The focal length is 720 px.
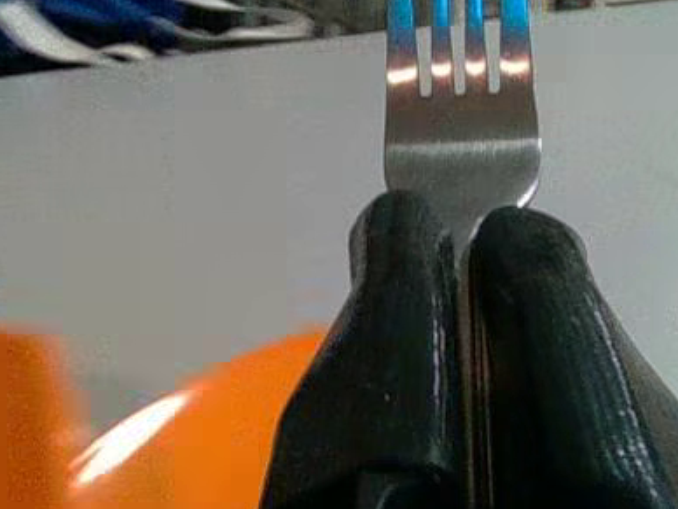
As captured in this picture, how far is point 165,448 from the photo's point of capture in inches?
10.14

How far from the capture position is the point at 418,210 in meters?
0.098

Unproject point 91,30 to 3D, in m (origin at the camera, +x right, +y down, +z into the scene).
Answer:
(-0.270, -0.246, 0.786)

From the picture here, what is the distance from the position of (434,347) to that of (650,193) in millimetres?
432

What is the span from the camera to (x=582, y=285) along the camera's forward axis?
7.5 cm

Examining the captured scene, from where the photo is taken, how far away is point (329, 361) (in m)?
0.072

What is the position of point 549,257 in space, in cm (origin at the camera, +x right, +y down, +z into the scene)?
(2.4, 0.0, 7.9)

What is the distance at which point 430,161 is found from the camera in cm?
12.0

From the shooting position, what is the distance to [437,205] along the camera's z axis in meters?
0.115

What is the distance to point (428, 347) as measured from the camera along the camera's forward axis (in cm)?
7.0

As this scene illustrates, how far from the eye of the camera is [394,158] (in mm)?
122

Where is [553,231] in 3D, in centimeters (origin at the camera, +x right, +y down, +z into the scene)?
(2.6, -0.3, 8.6)

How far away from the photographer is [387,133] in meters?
0.124
